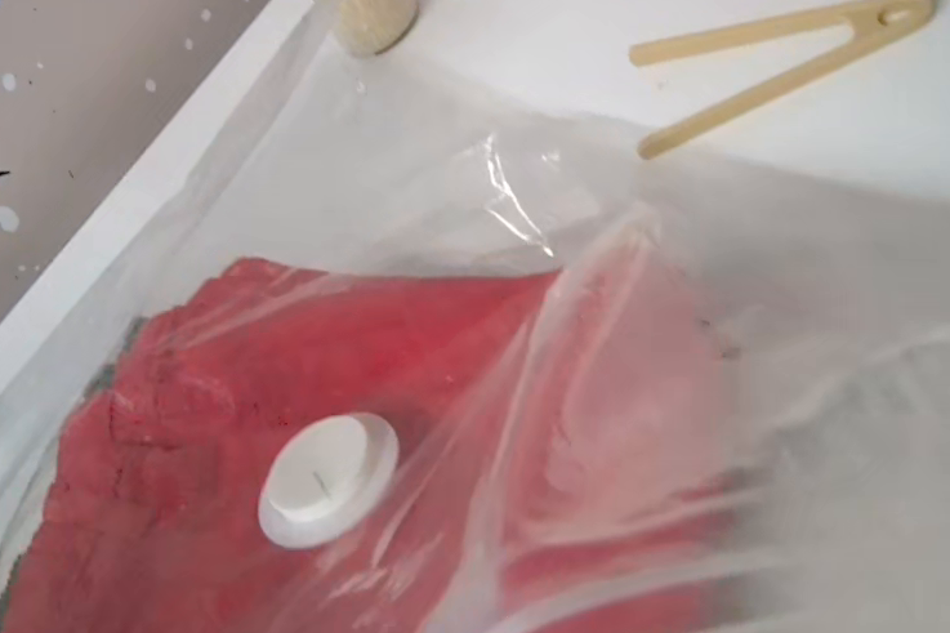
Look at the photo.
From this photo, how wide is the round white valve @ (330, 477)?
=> 1.6 inches or so.
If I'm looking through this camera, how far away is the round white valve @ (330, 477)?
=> About 12.6 inches from the camera.
